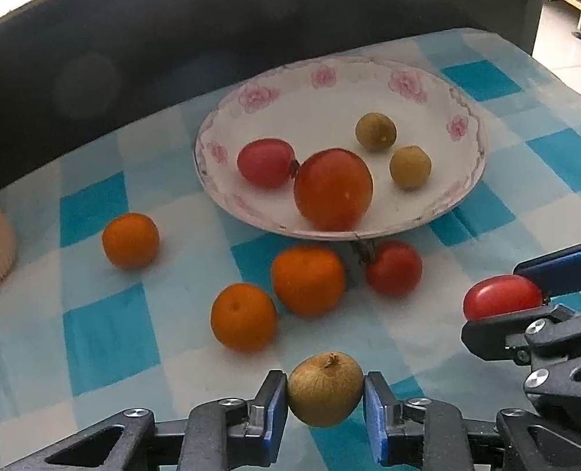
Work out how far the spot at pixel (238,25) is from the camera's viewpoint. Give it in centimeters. 31.2cm
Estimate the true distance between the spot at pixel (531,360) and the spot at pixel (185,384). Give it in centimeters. 15.4cm
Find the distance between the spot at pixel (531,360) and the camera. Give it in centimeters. 11.6cm
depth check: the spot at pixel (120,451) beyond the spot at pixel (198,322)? no
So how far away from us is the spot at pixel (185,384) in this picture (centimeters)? 19.7cm
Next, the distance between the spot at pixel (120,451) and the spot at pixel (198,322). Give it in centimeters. 14.5cm
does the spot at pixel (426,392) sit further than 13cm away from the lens yes
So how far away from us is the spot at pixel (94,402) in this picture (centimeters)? 19.4cm
